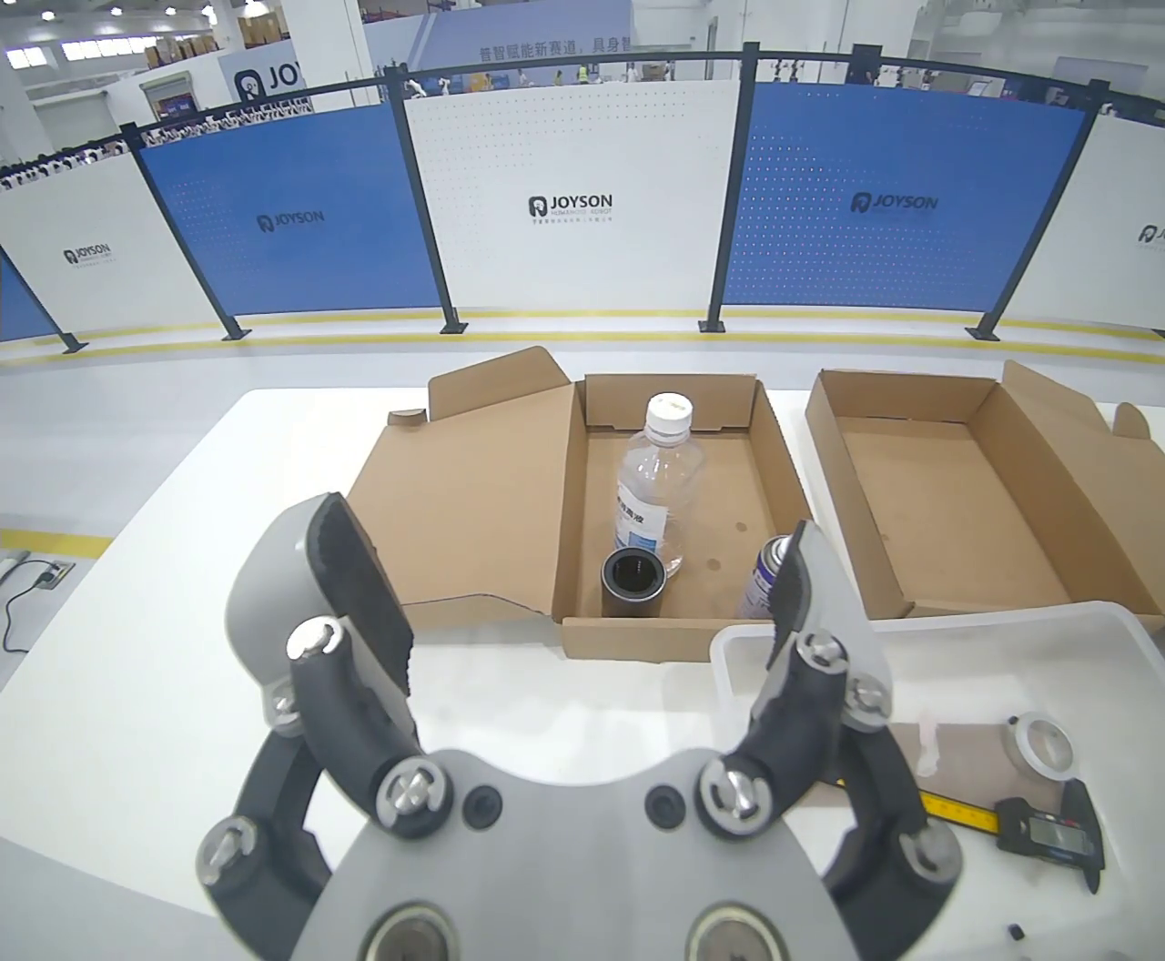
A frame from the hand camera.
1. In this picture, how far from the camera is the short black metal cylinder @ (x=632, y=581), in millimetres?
Around 354 millimetres
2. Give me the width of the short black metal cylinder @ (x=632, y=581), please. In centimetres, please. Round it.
Around 5 centimetres
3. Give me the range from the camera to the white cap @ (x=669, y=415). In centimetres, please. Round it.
Around 29 centimetres
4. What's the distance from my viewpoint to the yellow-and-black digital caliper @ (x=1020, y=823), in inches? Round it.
Around 10 inches
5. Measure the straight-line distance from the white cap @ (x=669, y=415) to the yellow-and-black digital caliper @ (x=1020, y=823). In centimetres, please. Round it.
Around 36 centimetres
